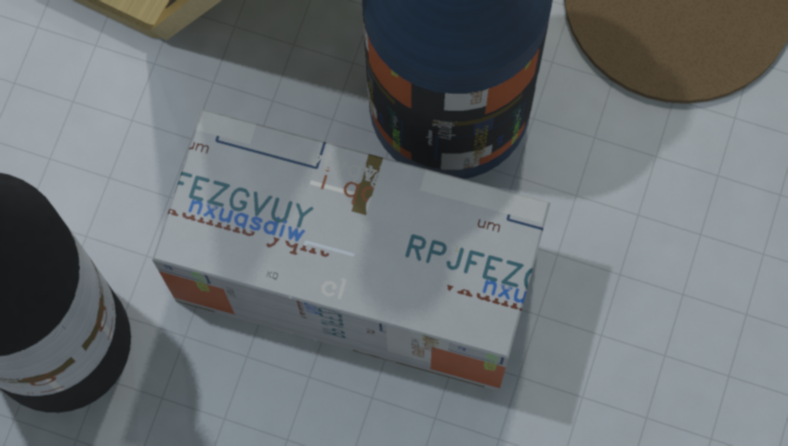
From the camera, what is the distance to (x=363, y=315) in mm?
640

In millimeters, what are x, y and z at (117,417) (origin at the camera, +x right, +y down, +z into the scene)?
(-113, 79, 701)

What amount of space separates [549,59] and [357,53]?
0.272 ft

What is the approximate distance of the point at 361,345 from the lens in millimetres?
691

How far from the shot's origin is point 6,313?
1.840ft

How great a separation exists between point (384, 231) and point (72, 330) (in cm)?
12.2

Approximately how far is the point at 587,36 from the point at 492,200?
0.402ft

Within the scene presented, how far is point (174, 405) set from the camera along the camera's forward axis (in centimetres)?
70.3

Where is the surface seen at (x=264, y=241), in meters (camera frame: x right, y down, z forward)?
(-0.049, 0.007, 0.649)

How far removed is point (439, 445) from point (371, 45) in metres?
0.170

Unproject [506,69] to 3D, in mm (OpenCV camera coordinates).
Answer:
(40, -55, 615)

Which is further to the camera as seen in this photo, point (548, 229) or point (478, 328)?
point (548, 229)

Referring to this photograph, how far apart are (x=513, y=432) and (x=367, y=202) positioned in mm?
119

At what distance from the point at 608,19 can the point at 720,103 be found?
6.0cm

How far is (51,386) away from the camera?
653mm

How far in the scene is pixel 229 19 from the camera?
748 millimetres

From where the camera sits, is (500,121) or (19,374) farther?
(500,121)

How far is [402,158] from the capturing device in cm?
72.0

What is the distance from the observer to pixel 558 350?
70.7 centimetres

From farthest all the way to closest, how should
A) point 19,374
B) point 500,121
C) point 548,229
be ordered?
point 548,229
point 500,121
point 19,374

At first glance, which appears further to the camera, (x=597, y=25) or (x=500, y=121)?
(x=597, y=25)

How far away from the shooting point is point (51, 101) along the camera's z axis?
73.9cm

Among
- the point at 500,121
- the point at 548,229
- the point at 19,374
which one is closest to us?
the point at 19,374
